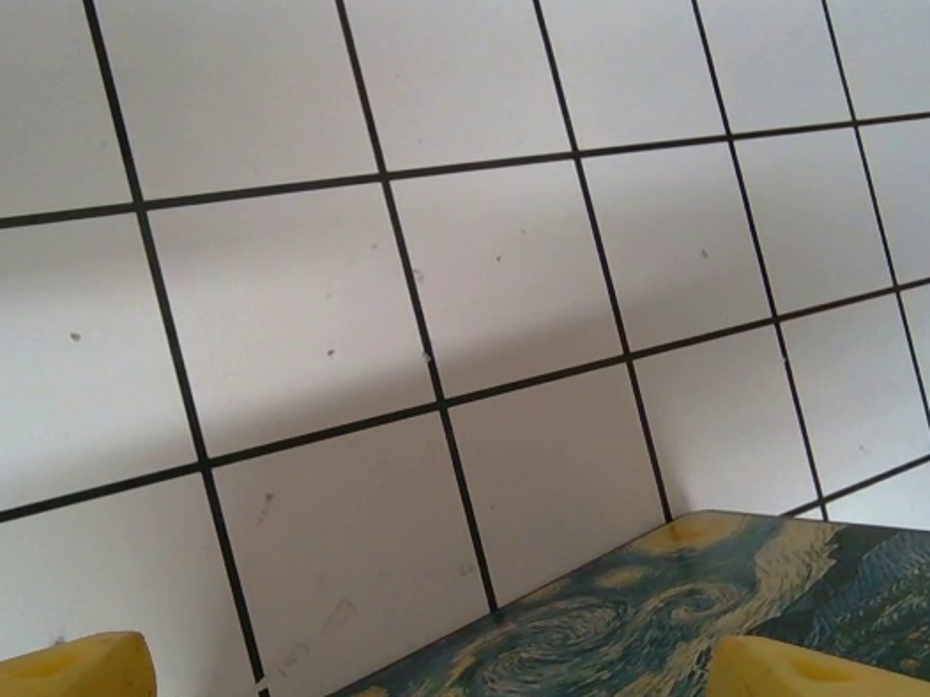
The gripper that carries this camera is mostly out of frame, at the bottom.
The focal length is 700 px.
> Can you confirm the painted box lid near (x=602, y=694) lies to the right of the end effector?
Yes.
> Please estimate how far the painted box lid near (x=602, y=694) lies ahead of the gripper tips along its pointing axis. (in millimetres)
79 millimetres.
